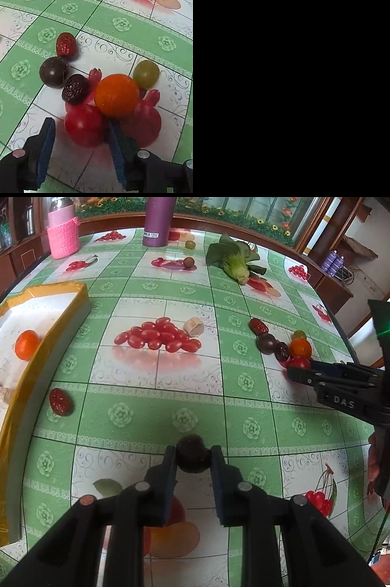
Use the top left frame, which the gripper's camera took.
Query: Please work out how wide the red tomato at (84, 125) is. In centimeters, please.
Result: ~2.7 centimeters
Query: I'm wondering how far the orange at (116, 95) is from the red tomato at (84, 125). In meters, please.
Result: ~0.031 meters
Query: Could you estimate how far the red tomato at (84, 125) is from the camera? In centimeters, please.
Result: ~11.1 centimeters
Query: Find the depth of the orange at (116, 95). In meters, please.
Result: ~0.115 meters
